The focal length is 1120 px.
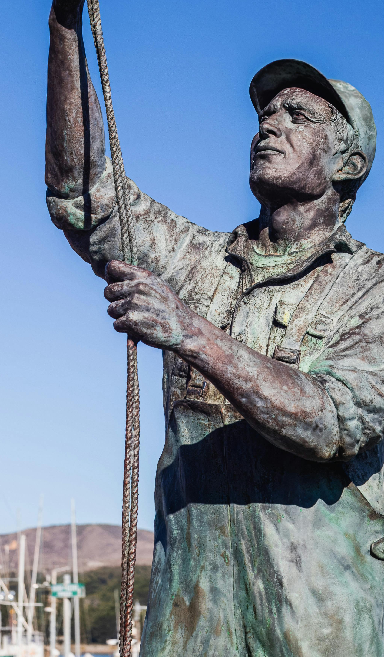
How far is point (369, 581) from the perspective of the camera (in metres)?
2.84

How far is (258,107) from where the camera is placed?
3.38 metres

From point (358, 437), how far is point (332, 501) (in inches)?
10.4

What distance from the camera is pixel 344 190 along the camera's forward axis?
3298 mm

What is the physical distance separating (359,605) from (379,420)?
473 millimetres

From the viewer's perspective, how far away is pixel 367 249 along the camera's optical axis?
10.5ft

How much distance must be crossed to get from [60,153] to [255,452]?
98 cm

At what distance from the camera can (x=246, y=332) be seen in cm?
304

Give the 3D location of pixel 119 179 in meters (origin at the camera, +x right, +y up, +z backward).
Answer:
(-0.18, 0.37, -2.79)

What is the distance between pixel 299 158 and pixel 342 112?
22 centimetres

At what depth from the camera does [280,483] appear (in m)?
2.83

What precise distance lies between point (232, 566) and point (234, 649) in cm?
21

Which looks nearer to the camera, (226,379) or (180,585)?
(226,379)

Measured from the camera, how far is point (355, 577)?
2805mm

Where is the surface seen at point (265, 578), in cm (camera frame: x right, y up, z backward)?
(18, -62, -280)

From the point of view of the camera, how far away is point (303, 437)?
99.8 inches

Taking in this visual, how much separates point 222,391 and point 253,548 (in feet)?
1.72

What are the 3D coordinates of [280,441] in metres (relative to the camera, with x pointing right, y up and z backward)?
(0.20, -0.26, -2.55)

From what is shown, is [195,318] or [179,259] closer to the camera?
[195,318]

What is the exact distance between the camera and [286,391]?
2.50 meters
